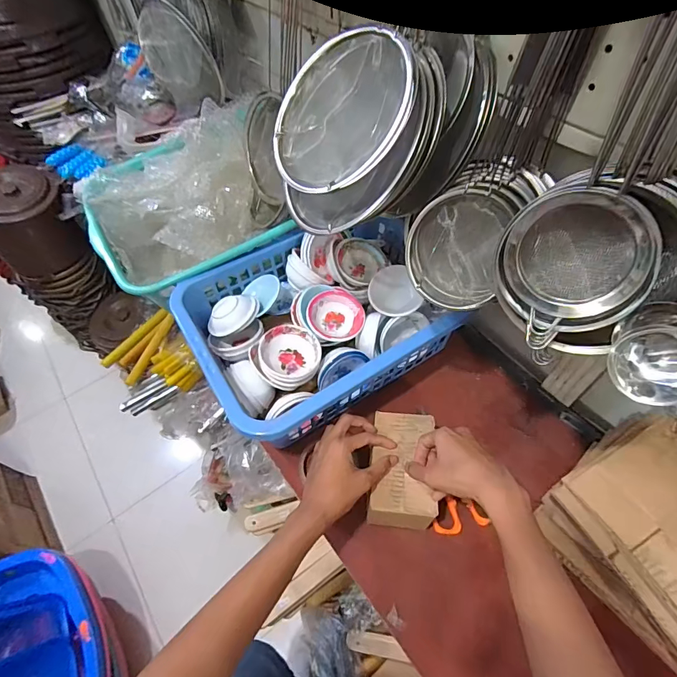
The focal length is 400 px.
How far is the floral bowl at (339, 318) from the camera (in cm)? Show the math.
Edge pixels: (306, 315), (365, 315)
True size ≈ 9.4 cm
Apparent size = 365 − 306 = 59 px
Distance = focal length × true size / apparent size = 400 × 9.4 / 59 = 63.7 cm
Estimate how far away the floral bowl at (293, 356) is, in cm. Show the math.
Edge pixels: (257, 356), (322, 356)
True size ≈ 9.7 cm
Apparent size = 322 − 257 = 65 px
Distance = focal length × true size / apparent size = 400 × 9.7 / 65 = 59.7 cm
